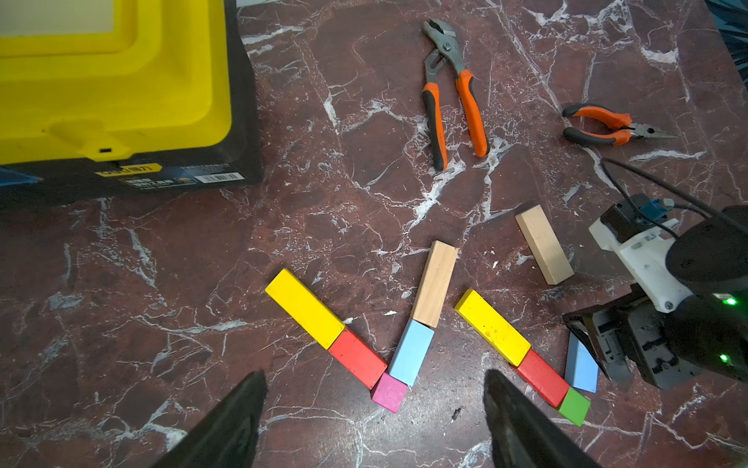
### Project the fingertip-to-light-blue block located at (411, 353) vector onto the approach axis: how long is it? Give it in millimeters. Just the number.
140

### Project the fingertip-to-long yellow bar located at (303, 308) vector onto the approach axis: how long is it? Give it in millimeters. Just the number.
156

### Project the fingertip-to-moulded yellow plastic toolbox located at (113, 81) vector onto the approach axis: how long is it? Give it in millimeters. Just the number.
92

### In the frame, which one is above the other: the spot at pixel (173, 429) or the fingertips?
the fingertips

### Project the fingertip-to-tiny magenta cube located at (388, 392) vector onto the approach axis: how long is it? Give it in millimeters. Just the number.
116

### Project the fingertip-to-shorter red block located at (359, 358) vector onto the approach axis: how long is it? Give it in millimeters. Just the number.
132

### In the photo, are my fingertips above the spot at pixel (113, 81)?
no

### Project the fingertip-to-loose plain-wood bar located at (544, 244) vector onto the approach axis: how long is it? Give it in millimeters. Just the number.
221

